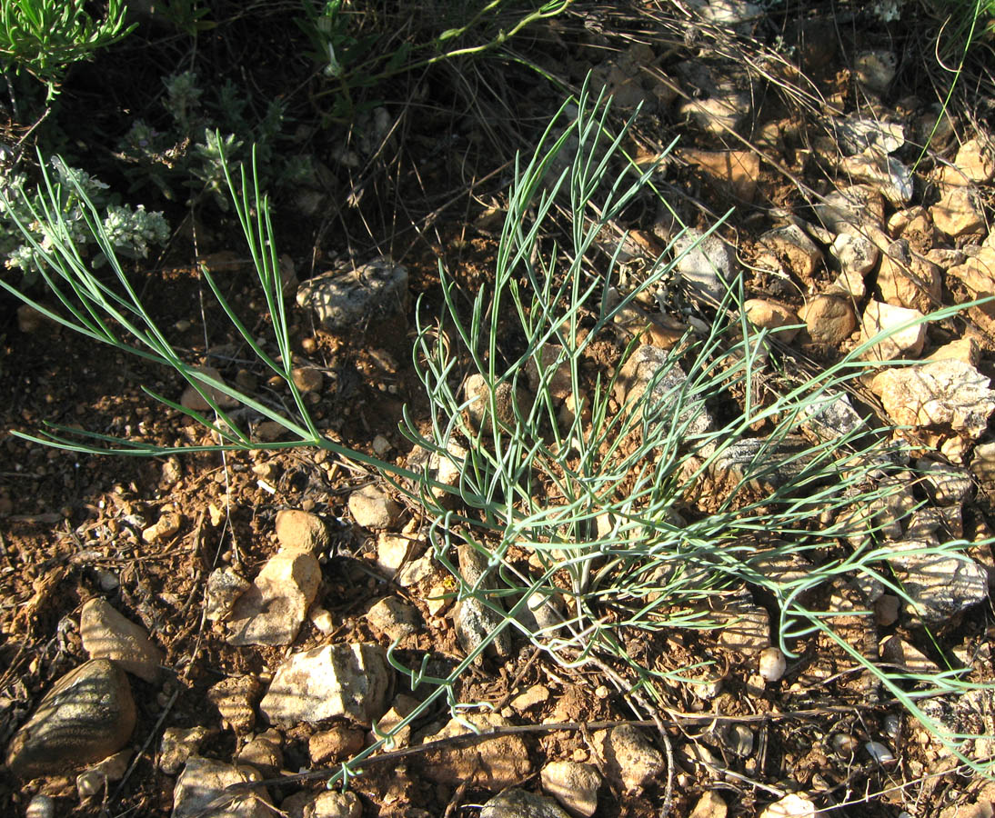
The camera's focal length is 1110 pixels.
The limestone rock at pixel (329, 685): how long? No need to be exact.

6 centimetres.

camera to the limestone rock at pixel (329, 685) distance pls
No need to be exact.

49 centimetres.

